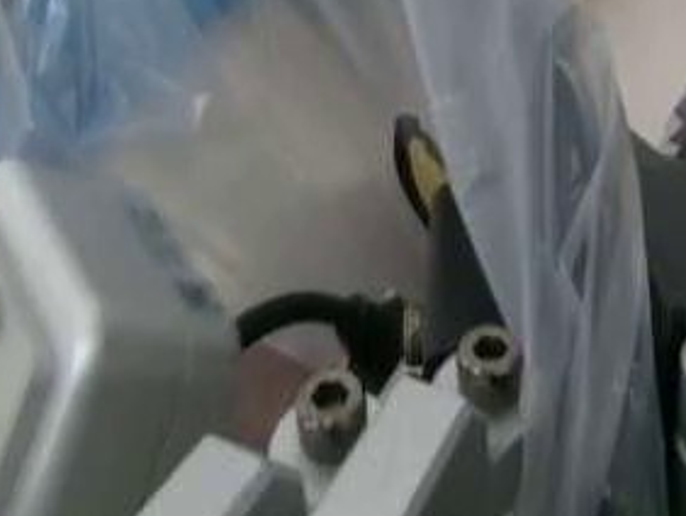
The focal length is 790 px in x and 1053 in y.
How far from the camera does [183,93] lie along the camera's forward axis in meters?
0.194

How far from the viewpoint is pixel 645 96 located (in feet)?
1.599

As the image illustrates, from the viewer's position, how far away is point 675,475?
9.0cm

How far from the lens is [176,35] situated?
0.186 m

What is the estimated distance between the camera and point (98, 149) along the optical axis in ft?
0.660

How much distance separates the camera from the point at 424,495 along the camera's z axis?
0.069 m

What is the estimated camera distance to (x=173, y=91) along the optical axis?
19.3cm

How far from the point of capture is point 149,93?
0.194 metres
